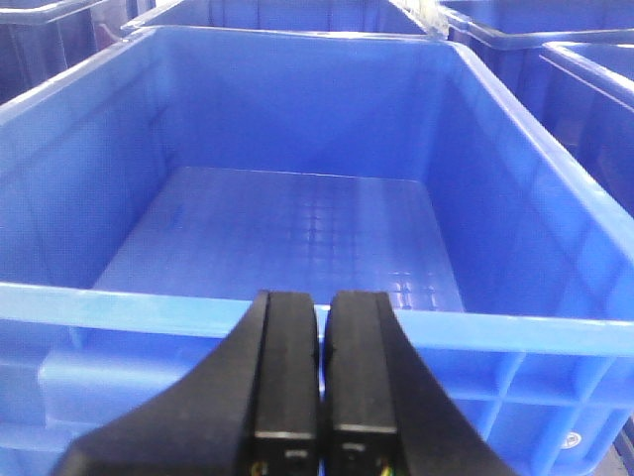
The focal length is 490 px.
* **farther object (the point at (x=263, y=70) | the point at (x=561, y=255)):** The point at (x=263, y=70).
* **sensor-to-point at (x=549, y=184) distance:** 263 millimeters.
* **greater camera distance (the point at (x=138, y=172), the point at (x=88, y=308)):** The point at (x=138, y=172).
* **farther item, the point at (x=144, y=173) vs the point at (x=597, y=222):** The point at (x=144, y=173).
